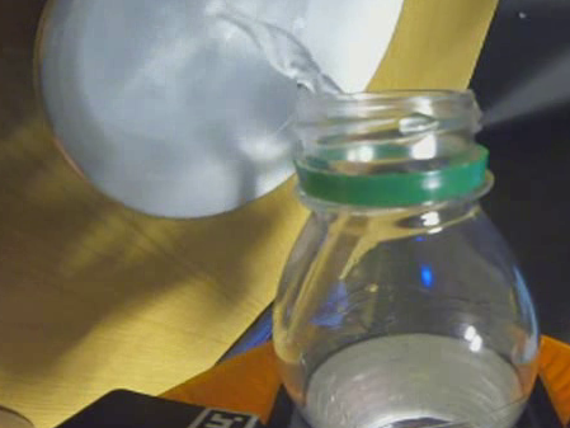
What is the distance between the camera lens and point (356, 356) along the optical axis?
3.41 inches

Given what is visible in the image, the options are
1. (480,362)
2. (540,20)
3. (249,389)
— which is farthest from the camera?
(540,20)

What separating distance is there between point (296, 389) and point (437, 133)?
7.6cm

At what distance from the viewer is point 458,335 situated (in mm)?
80

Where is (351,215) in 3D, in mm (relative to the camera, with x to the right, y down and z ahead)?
(14, 0, 85)

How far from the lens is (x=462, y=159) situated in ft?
0.249

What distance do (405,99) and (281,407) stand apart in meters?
0.089

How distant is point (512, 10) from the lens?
17.59 inches

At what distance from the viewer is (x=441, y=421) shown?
0.083m

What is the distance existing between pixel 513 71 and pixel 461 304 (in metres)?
0.527

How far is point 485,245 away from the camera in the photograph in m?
0.083

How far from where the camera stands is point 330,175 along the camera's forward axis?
0.266 ft

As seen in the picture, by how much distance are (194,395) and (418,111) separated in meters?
0.100

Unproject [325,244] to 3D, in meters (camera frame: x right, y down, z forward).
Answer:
(0.009, 0.007, 0.090)

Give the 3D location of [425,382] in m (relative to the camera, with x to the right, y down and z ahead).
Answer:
(0.029, 0.043, 0.083)

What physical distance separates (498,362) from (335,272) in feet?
0.145

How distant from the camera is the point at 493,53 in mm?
471

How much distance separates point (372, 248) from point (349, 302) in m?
0.015

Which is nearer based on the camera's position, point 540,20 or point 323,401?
point 323,401

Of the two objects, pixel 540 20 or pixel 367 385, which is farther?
pixel 540 20

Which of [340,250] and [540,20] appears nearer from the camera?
[340,250]

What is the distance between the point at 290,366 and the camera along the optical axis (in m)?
0.098

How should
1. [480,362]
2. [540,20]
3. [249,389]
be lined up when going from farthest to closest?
[540,20] → [249,389] → [480,362]
